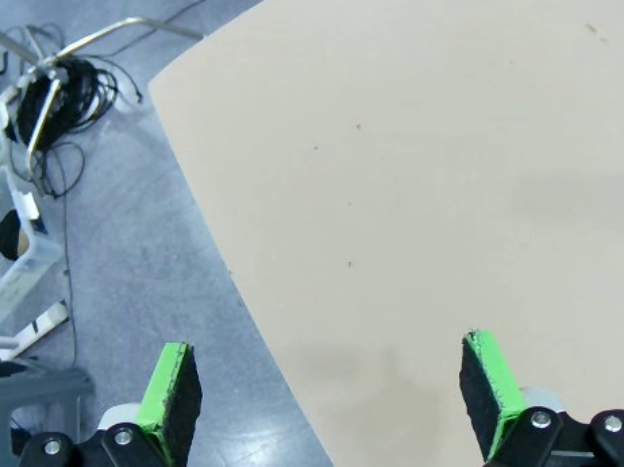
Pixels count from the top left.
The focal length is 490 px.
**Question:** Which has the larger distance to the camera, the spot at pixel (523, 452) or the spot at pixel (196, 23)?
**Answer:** spot at pixel (196, 23)

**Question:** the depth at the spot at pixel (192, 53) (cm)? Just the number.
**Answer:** 39

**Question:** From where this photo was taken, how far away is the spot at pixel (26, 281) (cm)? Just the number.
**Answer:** 151

